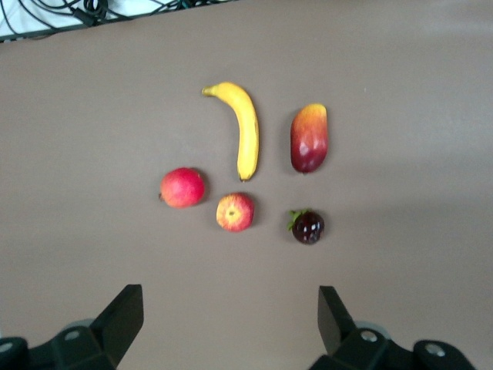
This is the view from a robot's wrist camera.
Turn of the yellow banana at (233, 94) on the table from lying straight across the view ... 65°
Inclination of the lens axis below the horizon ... 81°
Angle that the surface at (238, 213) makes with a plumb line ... 84°
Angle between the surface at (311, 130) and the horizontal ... 10°
